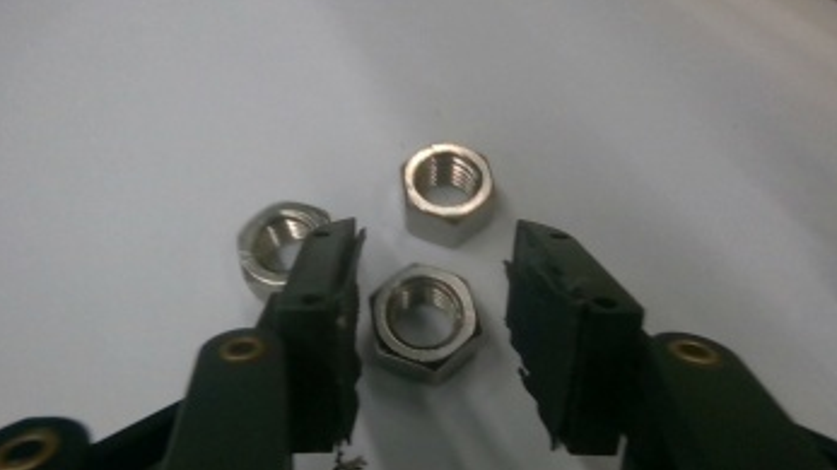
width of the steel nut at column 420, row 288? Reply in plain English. Probably around 2.0 centimetres.
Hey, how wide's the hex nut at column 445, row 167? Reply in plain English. Roughly 2.0 centimetres.
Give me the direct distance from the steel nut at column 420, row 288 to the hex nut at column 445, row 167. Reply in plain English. My estimate is 3.2 centimetres.
